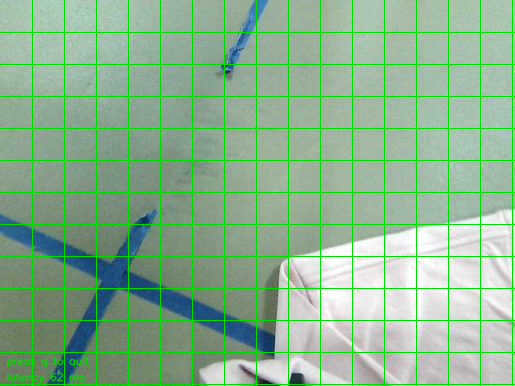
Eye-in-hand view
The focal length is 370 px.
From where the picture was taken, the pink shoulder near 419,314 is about 204 mm away.
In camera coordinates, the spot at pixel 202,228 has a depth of 223 mm.
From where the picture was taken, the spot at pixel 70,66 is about 264 mm away.
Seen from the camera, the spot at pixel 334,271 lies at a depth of 213 mm.
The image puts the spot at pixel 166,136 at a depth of 245 mm.
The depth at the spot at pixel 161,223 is 224 mm.
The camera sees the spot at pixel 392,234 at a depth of 222 mm.
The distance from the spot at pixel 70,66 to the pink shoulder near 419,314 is 277 mm.
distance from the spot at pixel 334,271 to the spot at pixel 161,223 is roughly 105 mm
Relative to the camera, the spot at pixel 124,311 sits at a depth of 205 mm.
